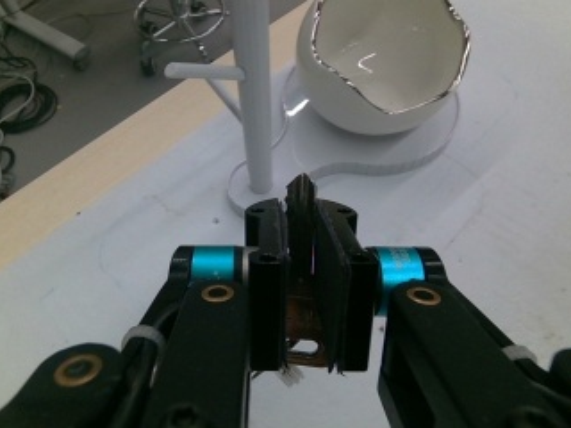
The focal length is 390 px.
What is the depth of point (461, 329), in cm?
6.2
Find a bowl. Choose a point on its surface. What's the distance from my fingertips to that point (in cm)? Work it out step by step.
Where the fingertips would meet: pixel (293, 239), depth: about 11.4 cm
Bowl: pixel (382, 49), depth: about 35.6 cm
Ahead = object depth - fingertip depth = 35.6 - 11.4 = 24.2 cm
Right of the fingertips: about 10.3 cm
Down from the fingertips: about -16.0 cm
Straight-line distance = sqrt(ahead^2 + right^2 + down^2) = sqrt(24.2^2 + 10.3^2 + (-16.0)^2) = 30.8 cm
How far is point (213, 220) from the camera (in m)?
0.329
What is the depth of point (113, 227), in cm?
32.9
